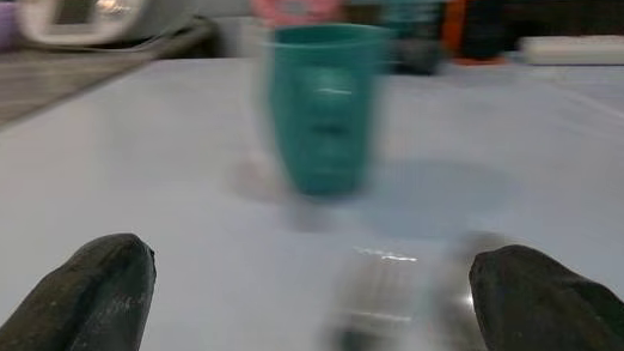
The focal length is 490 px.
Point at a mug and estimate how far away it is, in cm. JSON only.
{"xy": [316, 116], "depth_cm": 25.8}
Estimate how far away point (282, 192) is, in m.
0.314
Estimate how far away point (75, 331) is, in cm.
6.6
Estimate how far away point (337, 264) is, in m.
0.240
